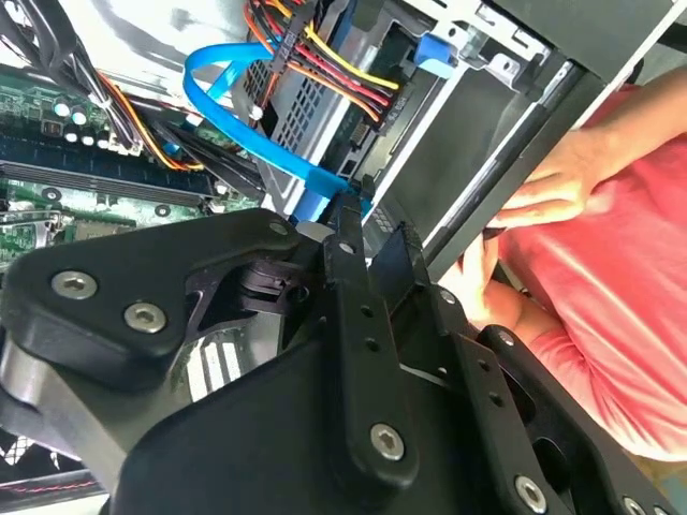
Assess if point 327,467 is at a larger distance from the camera than point 553,435.
[1] Yes
[2] No
Answer: 2
What depth would a depth sensor at the camera report for point 231,206?
[1] 8 inches
[2] 14 inches
[3] 27 inches
[4] 50 inches
Answer: 2
Tell me: point 293,366 or point 534,152, which is nearer the camera?
[1] point 534,152
[2] point 293,366
Answer: 2
What distance separates point 659,449 from the camera?
[1] 12 inches
[2] 43 inches
[3] 23 inches
Answer: 3
